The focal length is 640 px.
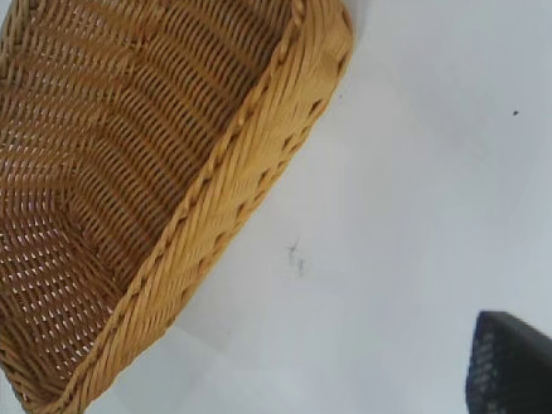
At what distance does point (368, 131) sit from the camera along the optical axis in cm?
32.5

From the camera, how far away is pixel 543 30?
0.931 ft

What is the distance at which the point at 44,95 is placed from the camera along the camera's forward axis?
39.2 centimetres

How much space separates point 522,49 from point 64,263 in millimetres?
297

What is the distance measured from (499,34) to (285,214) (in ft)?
0.45

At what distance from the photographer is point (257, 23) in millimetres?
358

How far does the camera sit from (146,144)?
1.318 feet

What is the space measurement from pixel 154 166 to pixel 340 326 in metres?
0.15

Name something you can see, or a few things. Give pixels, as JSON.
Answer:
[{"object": "whole basket", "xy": [243, 147]}]

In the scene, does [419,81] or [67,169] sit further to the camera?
[67,169]

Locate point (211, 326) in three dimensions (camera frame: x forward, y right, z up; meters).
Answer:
(0.375, -0.038, -0.069)

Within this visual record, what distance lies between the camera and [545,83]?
283 millimetres

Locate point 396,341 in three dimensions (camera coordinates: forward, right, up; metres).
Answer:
(0.315, 0.057, -0.064)

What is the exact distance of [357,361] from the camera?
0.33 meters

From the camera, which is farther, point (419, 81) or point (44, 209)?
point (44, 209)

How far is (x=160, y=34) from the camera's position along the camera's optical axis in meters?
0.40

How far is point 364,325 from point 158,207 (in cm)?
14.8
